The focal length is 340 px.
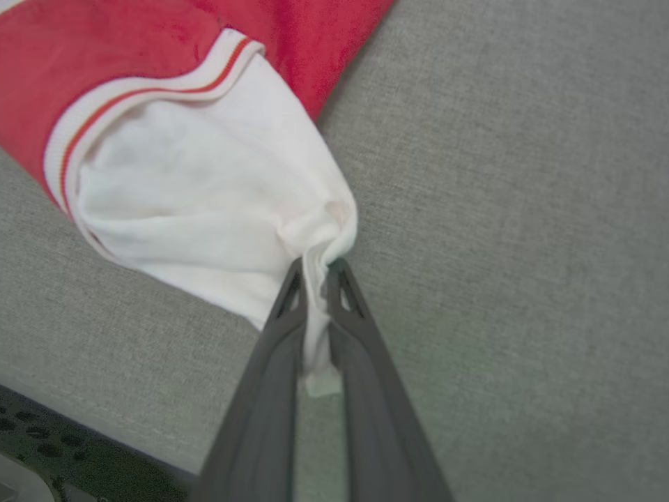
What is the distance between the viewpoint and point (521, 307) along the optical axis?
0.140 metres

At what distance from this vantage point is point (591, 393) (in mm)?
138

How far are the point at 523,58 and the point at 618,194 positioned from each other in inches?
2.89

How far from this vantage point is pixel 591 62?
0.160 m

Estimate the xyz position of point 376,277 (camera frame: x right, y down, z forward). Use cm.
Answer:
(1.7, 1.1, 13.7)

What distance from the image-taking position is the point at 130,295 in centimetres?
12.8

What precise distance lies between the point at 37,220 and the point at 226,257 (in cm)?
8.9

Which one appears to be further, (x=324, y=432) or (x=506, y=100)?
(x=506, y=100)

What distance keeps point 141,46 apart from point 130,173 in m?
0.058

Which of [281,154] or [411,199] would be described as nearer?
[281,154]

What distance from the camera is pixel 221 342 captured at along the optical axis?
0.421 ft

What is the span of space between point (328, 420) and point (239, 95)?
5.02 inches

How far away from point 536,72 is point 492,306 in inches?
4.24

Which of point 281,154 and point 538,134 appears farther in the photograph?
point 538,134

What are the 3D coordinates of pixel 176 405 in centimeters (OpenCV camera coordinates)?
(-6.0, 5.8, 12.4)

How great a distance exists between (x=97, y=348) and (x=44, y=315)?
2.6 cm

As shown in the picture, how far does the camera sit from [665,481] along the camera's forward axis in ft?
0.456

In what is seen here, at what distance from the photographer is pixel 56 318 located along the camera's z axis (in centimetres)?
12.5

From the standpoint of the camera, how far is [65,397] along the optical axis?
124 mm

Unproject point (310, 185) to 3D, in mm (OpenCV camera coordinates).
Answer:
(-8, -22, 116)

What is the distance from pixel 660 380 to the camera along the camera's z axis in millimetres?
140
